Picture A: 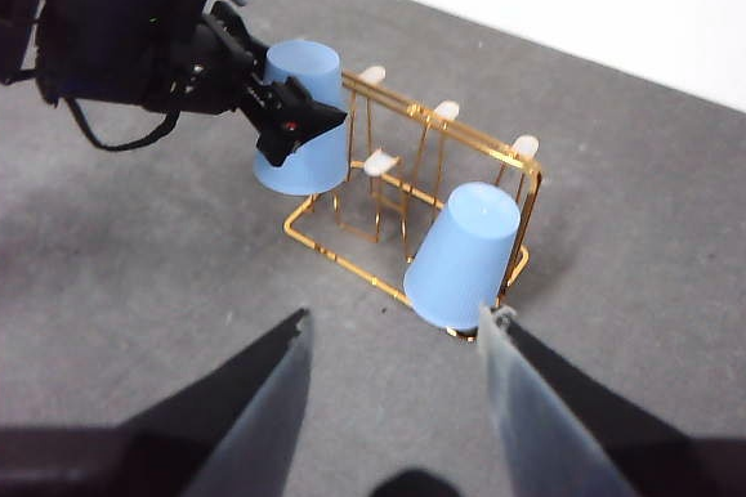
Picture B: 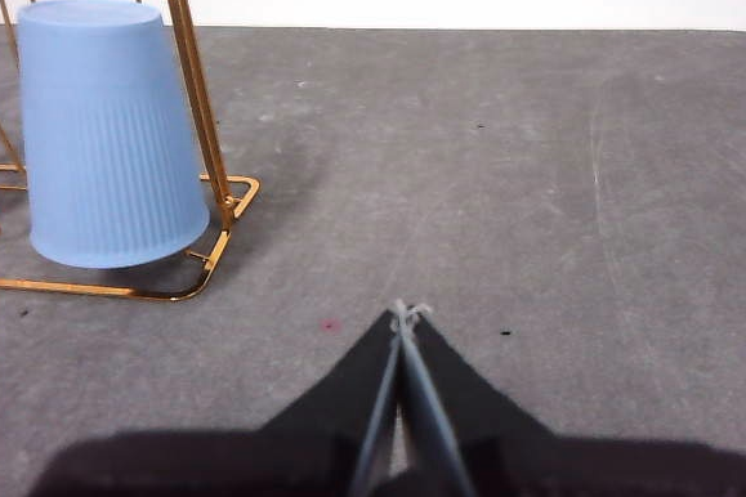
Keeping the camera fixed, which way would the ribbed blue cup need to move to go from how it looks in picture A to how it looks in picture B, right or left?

left

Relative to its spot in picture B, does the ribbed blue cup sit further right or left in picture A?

right

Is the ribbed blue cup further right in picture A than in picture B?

yes

